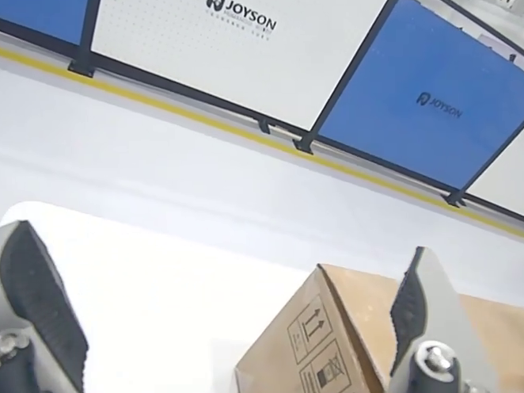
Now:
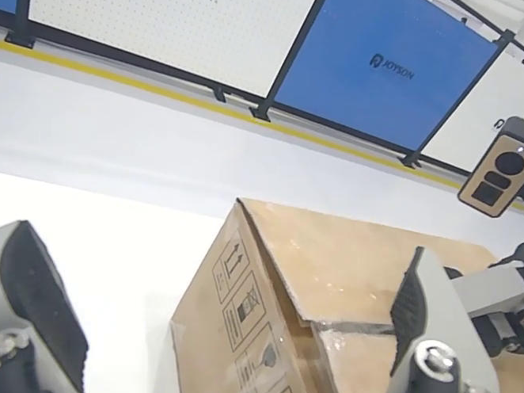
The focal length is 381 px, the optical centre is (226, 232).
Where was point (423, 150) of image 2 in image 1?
[469, 188]
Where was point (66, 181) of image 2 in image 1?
[115, 206]
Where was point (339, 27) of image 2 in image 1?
[388, 64]
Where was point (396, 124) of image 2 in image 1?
[442, 162]
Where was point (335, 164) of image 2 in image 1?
[377, 199]
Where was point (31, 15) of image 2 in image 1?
[93, 47]
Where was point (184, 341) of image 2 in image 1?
[252, 391]
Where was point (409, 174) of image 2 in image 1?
[453, 213]
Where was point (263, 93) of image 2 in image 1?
[308, 126]
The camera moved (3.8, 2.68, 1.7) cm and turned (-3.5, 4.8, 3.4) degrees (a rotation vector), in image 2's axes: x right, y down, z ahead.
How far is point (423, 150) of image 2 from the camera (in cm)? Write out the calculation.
In image 1: (469, 188)
Lens distortion: small
With the camera's turn undone = (469, 188) rotated by (3.5, -4.8, -3.4) degrees = (425, 154)
Disparity in y = 154 - 150 = 4 px, too small to triangulate
Depth by eye: about 312.1 cm
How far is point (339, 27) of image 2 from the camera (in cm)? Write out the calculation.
In image 1: (388, 64)
Lens distortion: small
With the camera's turn undone = (388, 64) rotated by (3.5, -4.8, -3.4) degrees = (345, 33)
Disparity in x = 345 - 339 = 6 px, too small to triangulate
Depth by eye: about 227.9 cm
